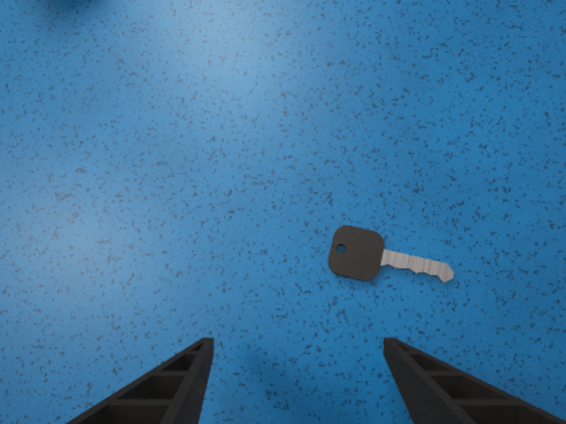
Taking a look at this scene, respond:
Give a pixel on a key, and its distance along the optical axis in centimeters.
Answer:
(373,256), 17.5 centimeters

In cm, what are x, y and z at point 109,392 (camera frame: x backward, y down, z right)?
(-17.3, 7.2, -6.9)

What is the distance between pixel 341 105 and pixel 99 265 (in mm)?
125

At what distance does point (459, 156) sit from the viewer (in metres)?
0.186

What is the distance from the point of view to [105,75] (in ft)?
0.684

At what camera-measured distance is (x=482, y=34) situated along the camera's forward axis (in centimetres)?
19.9

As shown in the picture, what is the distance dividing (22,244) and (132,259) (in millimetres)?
51

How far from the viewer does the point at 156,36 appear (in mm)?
212

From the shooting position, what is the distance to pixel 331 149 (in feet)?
0.626

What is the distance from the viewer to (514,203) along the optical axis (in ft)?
0.588

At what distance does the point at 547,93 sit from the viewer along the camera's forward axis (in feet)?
0.622

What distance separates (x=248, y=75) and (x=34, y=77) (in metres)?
0.104

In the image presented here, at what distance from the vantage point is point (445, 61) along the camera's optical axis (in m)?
0.197

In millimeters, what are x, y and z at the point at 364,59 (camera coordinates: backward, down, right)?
(-200, -68, 36)

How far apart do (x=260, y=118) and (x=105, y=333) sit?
0.368 feet
